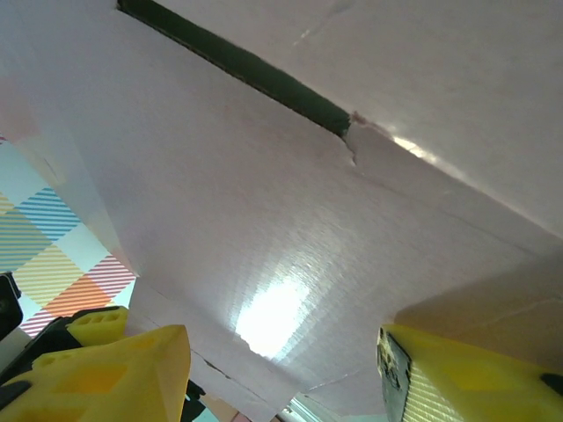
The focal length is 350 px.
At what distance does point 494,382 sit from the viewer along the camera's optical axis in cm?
6.3

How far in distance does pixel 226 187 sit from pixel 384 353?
0.067m

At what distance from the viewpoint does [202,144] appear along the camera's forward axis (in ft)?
0.347

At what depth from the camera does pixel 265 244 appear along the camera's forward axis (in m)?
0.121

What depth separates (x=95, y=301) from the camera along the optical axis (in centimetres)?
68.6

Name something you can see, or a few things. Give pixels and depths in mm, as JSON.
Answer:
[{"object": "pink panel", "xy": [290, 220], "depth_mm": 101}]

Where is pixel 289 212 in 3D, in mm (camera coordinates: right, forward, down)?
(4, 98, 0)

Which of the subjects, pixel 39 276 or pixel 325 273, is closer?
pixel 325 273

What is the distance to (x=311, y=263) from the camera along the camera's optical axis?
0.109m

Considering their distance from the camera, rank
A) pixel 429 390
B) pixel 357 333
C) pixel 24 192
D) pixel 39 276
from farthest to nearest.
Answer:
pixel 39 276, pixel 24 192, pixel 357 333, pixel 429 390

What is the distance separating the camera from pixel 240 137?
0.091m

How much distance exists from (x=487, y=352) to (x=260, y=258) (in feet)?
0.259

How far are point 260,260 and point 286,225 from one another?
32mm

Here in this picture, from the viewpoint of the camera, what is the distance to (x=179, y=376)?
8.6cm

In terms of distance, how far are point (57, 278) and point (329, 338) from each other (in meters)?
0.644

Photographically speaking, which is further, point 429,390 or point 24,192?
point 24,192

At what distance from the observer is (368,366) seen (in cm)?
13.3

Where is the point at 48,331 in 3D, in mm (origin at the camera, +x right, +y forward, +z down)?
(-179, 268, 94)
